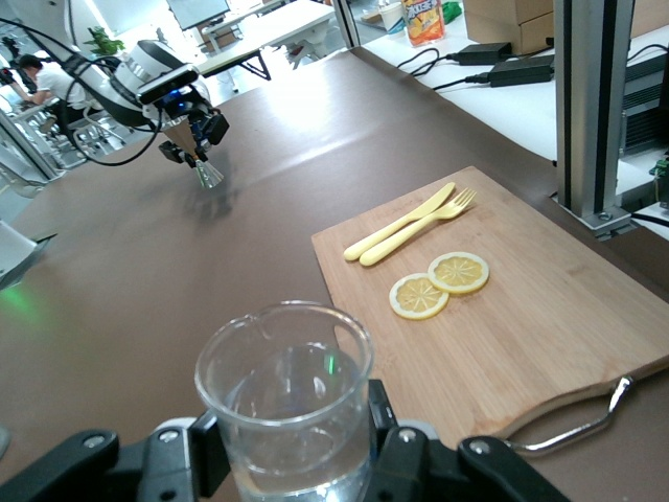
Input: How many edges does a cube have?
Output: A cube has 12 edges.
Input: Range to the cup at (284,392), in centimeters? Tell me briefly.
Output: Somewhere near 15.5 cm.
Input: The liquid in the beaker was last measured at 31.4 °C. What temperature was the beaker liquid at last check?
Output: It was 31.4 °C.
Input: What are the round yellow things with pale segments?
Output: They're two lemon slices.
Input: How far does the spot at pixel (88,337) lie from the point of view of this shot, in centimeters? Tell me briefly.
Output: 57.5 cm, roughly.
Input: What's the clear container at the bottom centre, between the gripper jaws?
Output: a glass beaker of clear liquid
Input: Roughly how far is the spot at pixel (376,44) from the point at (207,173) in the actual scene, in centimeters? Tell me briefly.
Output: The distance is about 84.3 cm.
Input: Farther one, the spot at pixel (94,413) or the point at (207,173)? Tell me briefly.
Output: The point at (207,173) is further away.
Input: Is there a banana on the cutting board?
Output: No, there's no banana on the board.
